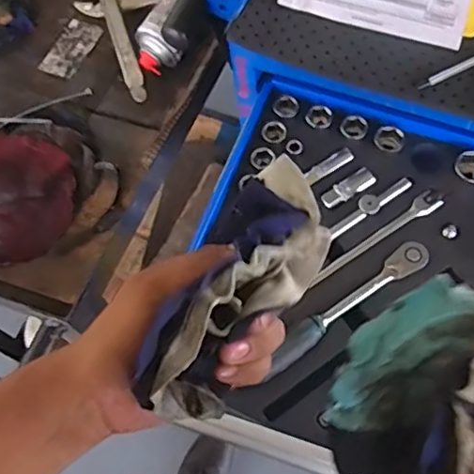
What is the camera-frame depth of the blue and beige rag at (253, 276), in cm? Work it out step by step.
Opposite edges: (305, 177), (143, 408)
Real size across the line of sight ≈ 15.6 cm
Apparent size = √((305 - 143)² + (408 - 177)²) = 282 px
Focal length ≈ 590 px
Depth = focal length · real size / apparent size = 590 · 15.6 / 282 = 32.6 cm
